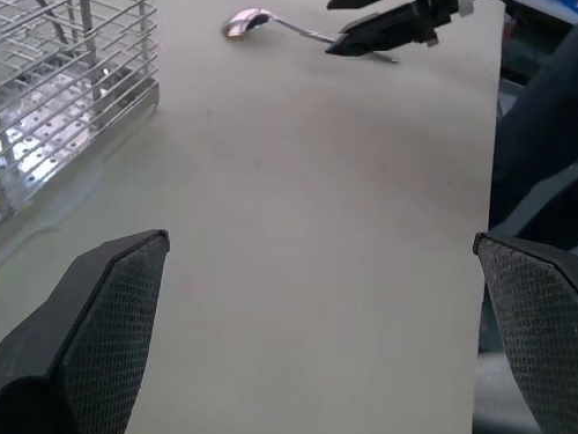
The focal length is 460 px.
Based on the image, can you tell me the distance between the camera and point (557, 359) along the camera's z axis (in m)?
0.075

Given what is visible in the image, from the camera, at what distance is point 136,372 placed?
8.2cm

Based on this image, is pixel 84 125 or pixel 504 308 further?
pixel 84 125

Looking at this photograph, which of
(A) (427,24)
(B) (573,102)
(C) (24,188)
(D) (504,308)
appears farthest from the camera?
(B) (573,102)

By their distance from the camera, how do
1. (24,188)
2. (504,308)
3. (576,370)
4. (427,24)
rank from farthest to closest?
(427,24) → (24,188) → (504,308) → (576,370)

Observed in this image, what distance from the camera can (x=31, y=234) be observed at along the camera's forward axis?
0.785 ft

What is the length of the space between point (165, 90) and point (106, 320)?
0.300m

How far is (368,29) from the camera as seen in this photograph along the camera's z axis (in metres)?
0.369

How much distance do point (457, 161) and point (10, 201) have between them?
0.302m

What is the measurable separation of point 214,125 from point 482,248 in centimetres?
25.2

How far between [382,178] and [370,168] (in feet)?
0.038

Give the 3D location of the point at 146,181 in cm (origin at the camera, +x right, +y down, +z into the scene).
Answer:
(-8.7, -2.2, 27.8)

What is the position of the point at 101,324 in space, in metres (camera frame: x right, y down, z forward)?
(-0.028, 0.016, 0.068)

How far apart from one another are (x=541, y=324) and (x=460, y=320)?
0.605 feet

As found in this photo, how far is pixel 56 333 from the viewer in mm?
62

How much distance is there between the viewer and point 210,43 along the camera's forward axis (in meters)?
0.398

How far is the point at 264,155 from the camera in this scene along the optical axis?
12.34 inches

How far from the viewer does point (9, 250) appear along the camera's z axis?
231mm

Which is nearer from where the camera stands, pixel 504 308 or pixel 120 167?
pixel 504 308

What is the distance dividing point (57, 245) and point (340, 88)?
255mm

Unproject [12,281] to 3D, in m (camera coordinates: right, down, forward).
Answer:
(-0.136, 0.032, 0.220)

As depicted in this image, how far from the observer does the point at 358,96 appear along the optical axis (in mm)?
385

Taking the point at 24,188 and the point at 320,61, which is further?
the point at 320,61
